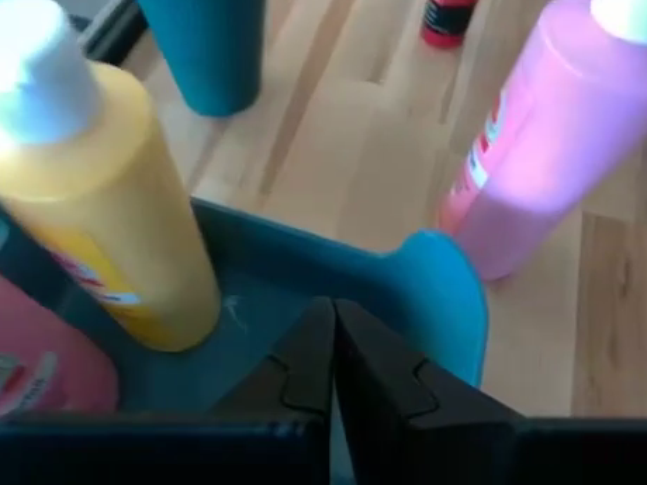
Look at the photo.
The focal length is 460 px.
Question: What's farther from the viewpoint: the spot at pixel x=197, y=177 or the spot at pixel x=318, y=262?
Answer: The spot at pixel x=197, y=177 is the farther one.

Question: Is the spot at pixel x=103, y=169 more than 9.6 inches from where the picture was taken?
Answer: Nope

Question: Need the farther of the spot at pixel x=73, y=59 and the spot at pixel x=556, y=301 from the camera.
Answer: The spot at pixel x=556, y=301 is further.

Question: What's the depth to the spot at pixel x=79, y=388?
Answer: That's 6.6 inches.

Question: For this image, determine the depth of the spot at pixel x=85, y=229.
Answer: Maybe 4.6 inches.

